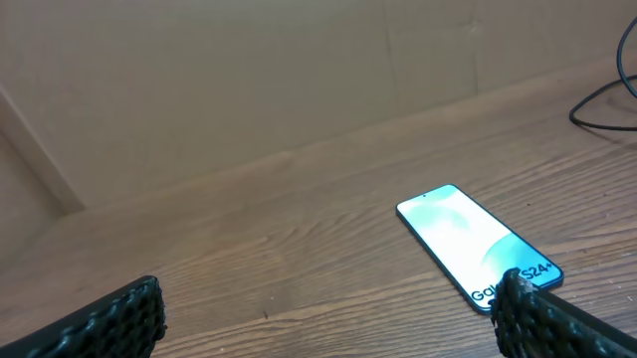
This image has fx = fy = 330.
how far left or right do the fingers have to go to be in line with the phone
Tell me briefly.

From here, 0.141 m to the right.

How much farther forward along the gripper's pointing direction is the phone than the fingertips? Tell me briefly.

0.170 m in the pointing direction.

